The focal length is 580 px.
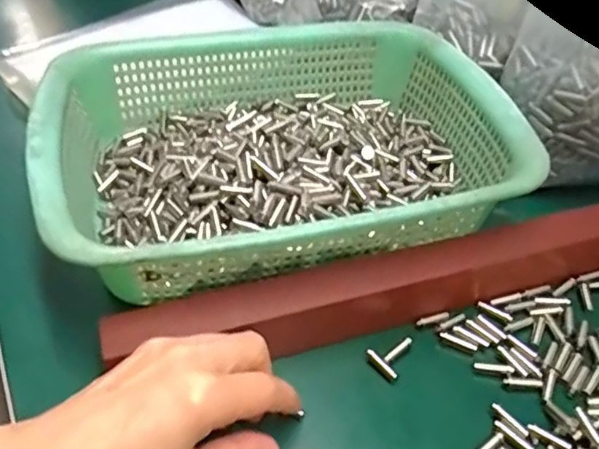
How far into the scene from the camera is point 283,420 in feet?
0.958

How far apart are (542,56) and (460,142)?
0.255 feet

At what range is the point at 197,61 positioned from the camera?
440mm

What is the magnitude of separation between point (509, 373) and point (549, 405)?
25mm

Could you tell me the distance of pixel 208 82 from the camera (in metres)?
0.452

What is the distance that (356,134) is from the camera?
0.420 m

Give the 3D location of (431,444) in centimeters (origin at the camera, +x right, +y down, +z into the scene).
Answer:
(6.5, 10.8, 28.5)

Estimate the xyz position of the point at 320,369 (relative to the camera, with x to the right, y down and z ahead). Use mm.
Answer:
(11, 79, 315)

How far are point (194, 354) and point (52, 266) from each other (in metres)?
0.165

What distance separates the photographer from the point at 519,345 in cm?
32.7

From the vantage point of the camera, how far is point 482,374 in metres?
0.317

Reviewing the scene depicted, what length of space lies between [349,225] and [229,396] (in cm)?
10.6

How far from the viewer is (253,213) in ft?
1.085

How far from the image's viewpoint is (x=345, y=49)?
46.5cm

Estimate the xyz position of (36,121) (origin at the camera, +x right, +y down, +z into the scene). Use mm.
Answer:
(-156, -61, 343)

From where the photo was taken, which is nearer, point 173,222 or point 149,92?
point 173,222

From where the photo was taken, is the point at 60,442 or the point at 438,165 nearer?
the point at 60,442

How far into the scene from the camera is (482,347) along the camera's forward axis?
1.073 feet

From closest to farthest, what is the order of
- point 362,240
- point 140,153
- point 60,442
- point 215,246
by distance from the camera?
point 60,442 → point 215,246 → point 362,240 → point 140,153

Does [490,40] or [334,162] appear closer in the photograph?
[334,162]

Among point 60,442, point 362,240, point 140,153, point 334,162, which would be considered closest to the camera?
point 60,442

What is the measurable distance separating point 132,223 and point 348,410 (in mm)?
175

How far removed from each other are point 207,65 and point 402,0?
18.9 centimetres
